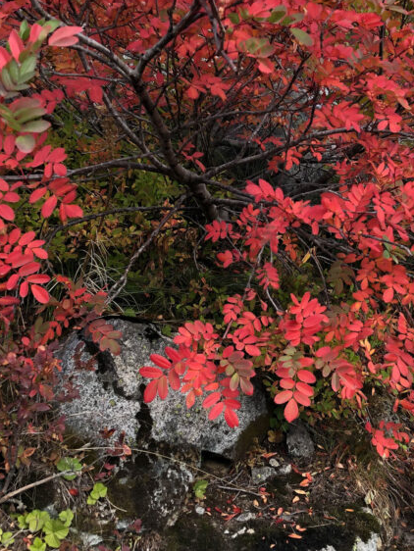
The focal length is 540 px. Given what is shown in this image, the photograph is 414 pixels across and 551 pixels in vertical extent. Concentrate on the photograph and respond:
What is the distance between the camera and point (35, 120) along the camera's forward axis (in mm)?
1305

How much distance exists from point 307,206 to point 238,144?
3.25 ft

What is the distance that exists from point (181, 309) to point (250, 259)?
2.19 feet

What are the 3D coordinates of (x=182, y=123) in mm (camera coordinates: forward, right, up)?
(2342, -100, 664)

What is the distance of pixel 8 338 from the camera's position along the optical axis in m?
2.16

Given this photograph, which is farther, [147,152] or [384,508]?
[384,508]

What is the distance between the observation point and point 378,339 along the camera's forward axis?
7.48ft

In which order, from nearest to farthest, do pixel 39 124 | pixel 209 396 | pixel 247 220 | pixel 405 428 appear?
pixel 39 124 < pixel 209 396 < pixel 247 220 < pixel 405 428

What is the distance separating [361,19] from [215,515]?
2.03 metres

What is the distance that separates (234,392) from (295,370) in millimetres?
215

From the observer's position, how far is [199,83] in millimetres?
1828

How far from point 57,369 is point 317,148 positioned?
1.46 metres

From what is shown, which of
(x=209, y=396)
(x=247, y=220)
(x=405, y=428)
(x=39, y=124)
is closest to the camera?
(x=39, y=124)

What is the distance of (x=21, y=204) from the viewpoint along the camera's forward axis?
2601 mm

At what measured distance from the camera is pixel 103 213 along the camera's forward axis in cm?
230

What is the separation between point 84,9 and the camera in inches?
67.8

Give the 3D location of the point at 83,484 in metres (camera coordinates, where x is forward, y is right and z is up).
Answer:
(2.35, -0.49, -0.86)

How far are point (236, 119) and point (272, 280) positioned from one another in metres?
0.80

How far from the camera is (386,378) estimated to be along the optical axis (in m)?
2.19

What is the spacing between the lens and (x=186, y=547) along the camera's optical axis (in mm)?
2287

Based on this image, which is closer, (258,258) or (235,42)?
(235,42)

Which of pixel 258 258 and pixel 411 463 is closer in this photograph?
pixel 258 258

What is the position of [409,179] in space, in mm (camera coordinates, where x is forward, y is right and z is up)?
(2035, 797, 376)
